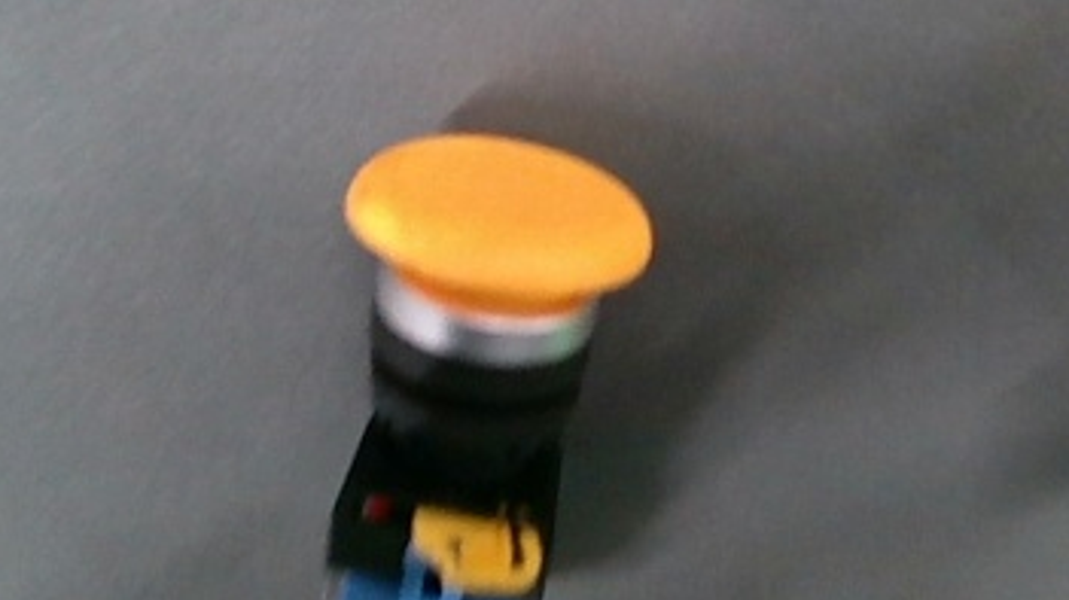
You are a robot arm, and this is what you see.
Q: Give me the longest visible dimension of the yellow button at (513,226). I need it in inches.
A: around 1.5in
